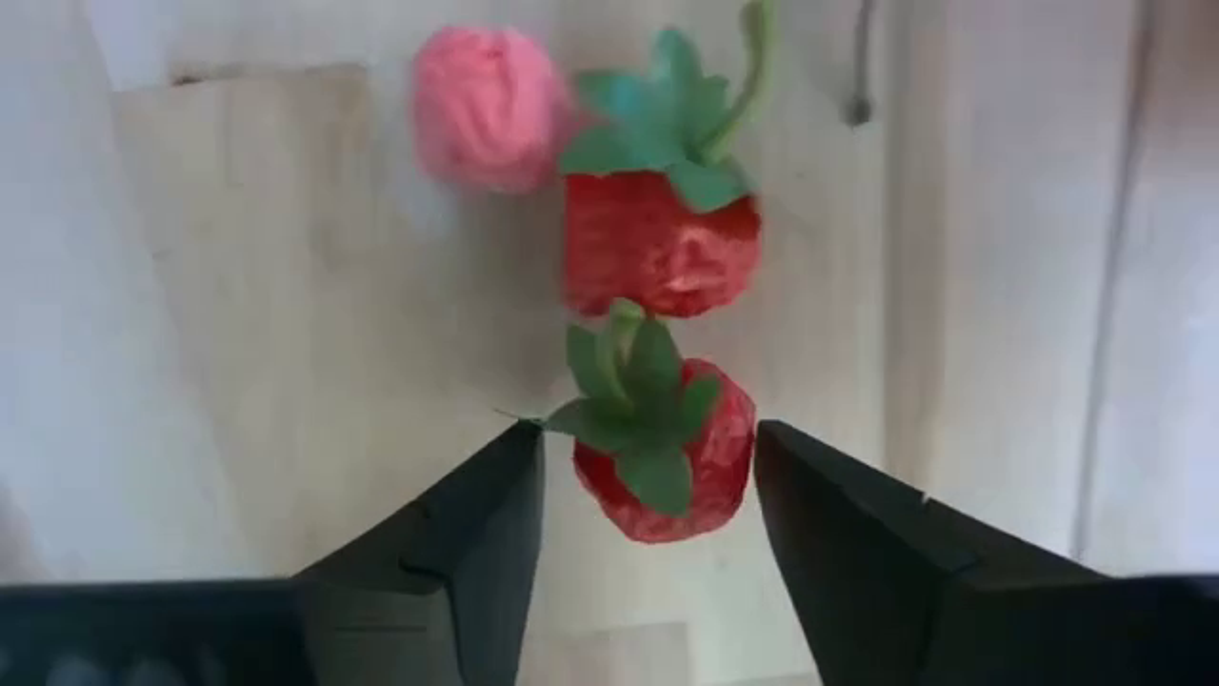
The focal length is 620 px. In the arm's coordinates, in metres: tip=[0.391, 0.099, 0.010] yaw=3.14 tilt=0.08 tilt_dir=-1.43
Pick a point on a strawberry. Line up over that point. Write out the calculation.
Strawberry: pixel (656, 241)
Spot straight below the gripper: (668, 447)
Error right in the image ≈ -0.004 m
Error up in the image ≈ 0.038 m
Image right, in the arm's axes = (cos(yaw), sin(yaw)) = (cos(3.14), sin(3.14)) = (-1.000, 0.002)
Image up, in the arm's axes = (-sin(yaw), cos(yaw)) = (-0.002, -1.000)
Move = error right × image right + error up × image up = -0.004 × (-1.000, 0.002) + 0.038 × (-0.002, -1.000) = (0.004, -0.038) m
Target = tip + move = (0.391, 0.099) + (0.004, -0.038) = (0.395, 0.061) m
Distance to move = √(0.004² + (-0.038)²) = 0.038 m
Lined up to begin with (within 0.02 m)? 0.038 ≥ 0.02, so no
